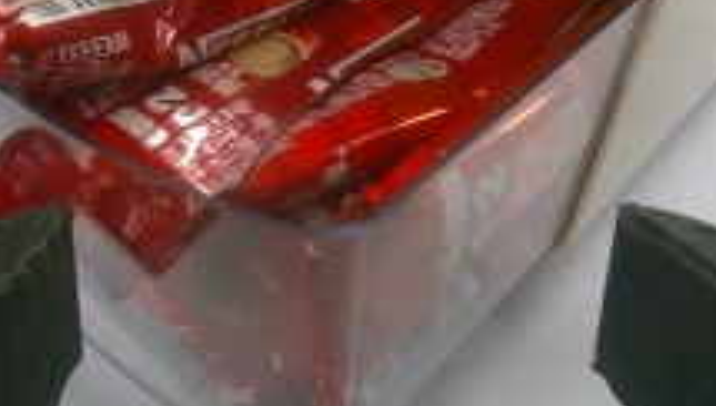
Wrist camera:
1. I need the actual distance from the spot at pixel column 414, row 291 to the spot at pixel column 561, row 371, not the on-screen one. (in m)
0.073 m
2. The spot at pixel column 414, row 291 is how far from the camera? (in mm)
101 mm
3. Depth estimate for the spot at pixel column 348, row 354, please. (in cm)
8.3 cm
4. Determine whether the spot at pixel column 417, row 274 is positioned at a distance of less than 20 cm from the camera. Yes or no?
Yes
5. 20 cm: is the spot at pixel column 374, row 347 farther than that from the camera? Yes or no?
No
